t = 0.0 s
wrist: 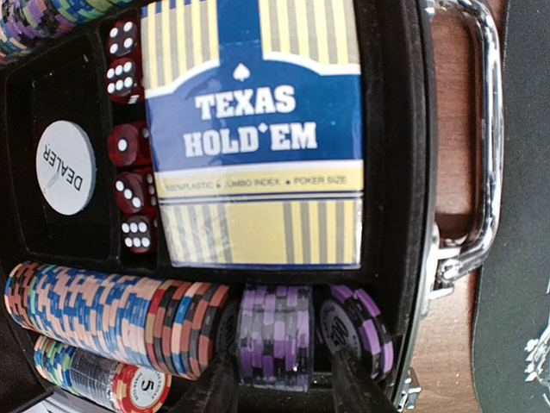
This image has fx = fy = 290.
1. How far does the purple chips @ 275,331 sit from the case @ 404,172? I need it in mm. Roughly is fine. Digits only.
57
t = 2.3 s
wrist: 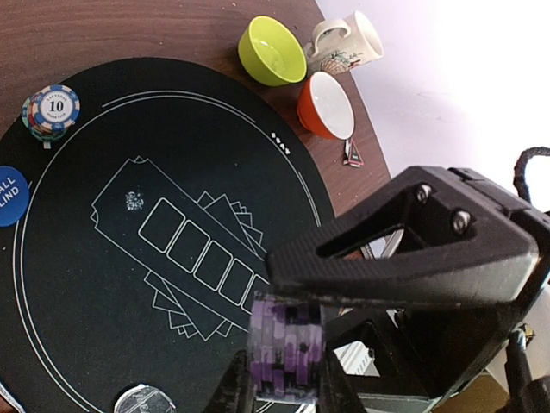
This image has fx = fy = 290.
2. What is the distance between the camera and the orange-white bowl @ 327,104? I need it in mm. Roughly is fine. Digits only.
465
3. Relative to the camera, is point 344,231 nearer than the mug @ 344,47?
yep
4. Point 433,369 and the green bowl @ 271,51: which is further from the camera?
green bowl @ 271,51
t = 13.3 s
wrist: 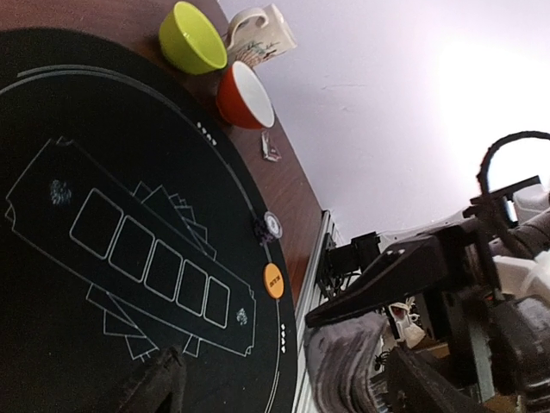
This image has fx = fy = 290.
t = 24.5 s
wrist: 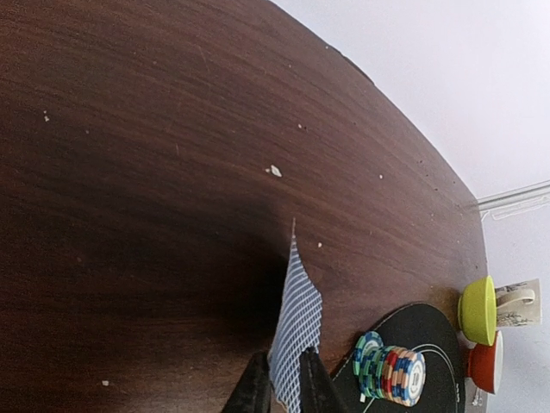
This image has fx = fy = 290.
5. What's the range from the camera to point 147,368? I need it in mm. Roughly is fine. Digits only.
98
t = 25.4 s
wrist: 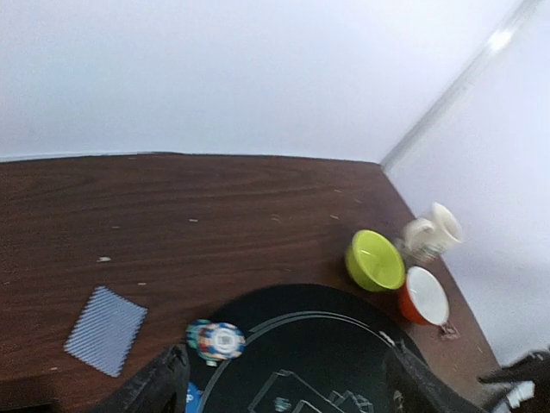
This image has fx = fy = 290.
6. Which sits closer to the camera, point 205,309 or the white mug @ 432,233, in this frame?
point 205,309
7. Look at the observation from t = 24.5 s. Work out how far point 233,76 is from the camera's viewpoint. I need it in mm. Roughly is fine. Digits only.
169
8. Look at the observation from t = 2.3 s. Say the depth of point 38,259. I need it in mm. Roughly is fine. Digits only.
179
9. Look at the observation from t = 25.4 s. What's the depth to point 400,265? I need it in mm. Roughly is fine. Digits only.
478
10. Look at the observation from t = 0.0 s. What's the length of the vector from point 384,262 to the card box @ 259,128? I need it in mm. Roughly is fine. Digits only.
54
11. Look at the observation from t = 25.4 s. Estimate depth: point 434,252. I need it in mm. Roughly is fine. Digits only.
500
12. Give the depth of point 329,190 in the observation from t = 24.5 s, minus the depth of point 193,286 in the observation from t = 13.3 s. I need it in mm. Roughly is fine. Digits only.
-48
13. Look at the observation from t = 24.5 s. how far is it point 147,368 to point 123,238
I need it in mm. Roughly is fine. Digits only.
55
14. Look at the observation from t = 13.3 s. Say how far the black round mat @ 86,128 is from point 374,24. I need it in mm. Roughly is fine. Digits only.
686
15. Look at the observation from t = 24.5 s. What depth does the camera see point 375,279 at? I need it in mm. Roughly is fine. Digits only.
220
